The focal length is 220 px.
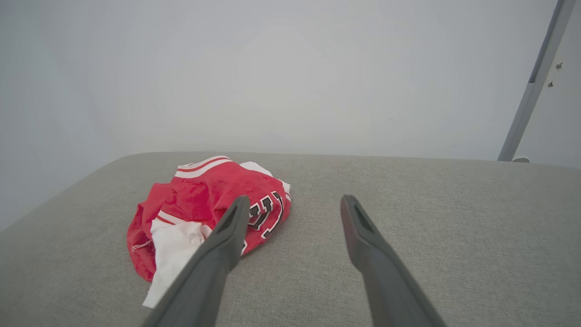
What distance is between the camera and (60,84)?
75.2 centimetres

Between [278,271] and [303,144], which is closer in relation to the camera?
[278,271]

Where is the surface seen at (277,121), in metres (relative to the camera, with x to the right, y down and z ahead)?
(-0.036, -0.111, 0.614)

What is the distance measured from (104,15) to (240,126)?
46.6 cm

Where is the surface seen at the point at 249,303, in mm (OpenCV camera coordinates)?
(-41, 141, 222)

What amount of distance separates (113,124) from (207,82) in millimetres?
441

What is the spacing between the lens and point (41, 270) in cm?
29.8

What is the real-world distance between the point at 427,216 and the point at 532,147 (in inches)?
20.43

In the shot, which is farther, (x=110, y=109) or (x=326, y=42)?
(x=110, y=109)

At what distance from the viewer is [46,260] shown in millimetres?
311

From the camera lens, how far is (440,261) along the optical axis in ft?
0.753

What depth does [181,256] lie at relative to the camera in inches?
8.66

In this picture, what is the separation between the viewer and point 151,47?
596 millimetres

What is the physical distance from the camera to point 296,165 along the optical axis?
43.2 centimetres

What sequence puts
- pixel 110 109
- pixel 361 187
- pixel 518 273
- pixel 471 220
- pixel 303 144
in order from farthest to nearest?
pixel 110 109 > pixel 303 144 > pixel 361 187 > pixel 471 220 > pixel 518 273

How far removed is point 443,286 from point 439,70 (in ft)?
1.440

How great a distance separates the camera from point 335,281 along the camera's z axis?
22.7 cm

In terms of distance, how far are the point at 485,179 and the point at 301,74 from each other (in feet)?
1.353

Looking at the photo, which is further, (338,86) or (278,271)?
(338,86)

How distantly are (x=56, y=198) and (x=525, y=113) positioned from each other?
104.6 cm

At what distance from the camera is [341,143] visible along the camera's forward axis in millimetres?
602

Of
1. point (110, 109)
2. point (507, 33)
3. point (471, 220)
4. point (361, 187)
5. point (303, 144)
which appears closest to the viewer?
point (471, 220)

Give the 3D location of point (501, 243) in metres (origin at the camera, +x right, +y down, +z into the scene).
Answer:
(0.230, 0.088, 0.237)
